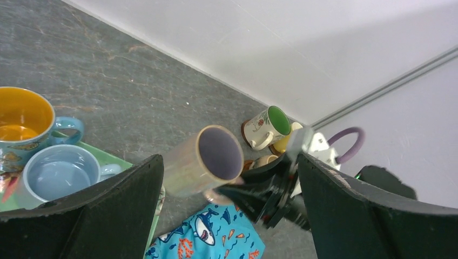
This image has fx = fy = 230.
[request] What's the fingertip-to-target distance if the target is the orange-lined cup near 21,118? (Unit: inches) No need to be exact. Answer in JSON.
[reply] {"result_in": 15}
